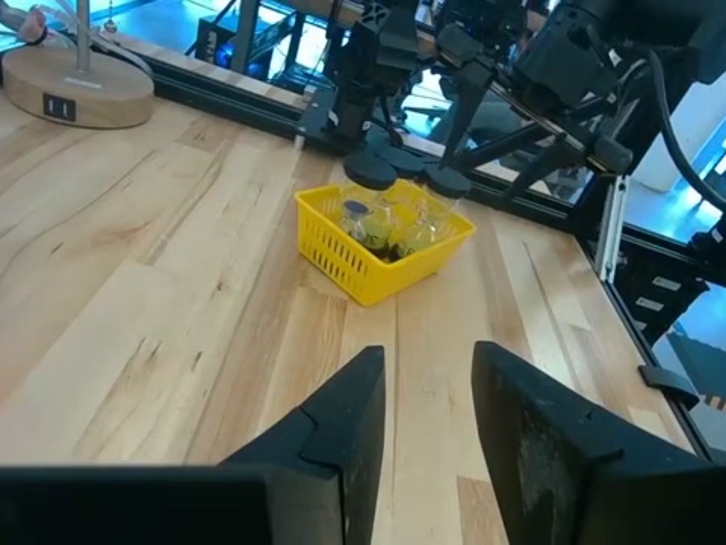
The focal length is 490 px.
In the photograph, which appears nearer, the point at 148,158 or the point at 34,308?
the point at 34,308

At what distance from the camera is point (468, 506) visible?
0.983 feet

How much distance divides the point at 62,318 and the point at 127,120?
0.30 metres

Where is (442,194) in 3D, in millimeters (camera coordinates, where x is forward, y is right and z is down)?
(455, 75, -73)

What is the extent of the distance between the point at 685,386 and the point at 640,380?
0.162 feet

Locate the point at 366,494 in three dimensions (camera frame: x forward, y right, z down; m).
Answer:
(0.075, 0.001, 0.034)

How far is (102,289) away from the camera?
1.149ft

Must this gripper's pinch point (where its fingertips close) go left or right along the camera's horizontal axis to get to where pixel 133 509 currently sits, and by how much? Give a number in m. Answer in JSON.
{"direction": "left", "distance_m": 0.032}

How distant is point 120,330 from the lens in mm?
328

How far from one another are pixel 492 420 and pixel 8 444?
0.868ft

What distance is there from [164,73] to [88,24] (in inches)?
5.77

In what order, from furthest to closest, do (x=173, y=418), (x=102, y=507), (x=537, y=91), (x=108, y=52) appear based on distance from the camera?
(x=108, y=52) > (x=537, y=91) > (x=173, y=418) > (x=102, y=507)

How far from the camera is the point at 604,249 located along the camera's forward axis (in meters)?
0.63

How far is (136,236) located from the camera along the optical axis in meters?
0.41

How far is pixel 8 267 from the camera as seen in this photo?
341 mm

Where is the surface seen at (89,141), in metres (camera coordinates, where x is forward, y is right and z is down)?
(0.498, -0.270, -0.130)

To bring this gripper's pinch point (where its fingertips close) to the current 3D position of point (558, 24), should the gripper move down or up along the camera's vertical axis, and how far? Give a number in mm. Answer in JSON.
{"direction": "up", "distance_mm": 200}

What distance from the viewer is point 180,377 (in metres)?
0.31

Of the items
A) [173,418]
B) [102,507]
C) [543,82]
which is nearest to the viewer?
[102,507]

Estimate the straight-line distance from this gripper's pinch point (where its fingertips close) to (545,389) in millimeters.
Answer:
33

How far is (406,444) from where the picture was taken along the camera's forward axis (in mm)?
322

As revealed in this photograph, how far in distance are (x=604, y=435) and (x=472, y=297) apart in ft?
1.42

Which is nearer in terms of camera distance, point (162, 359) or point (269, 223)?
point (162, 359)

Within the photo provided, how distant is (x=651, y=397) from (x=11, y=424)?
49.5cm

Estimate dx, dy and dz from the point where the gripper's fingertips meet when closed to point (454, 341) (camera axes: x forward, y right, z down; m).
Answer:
(0.316, 0.065, 0.040)

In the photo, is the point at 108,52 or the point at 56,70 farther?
the point at 108,52

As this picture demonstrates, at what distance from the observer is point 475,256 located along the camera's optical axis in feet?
1.83
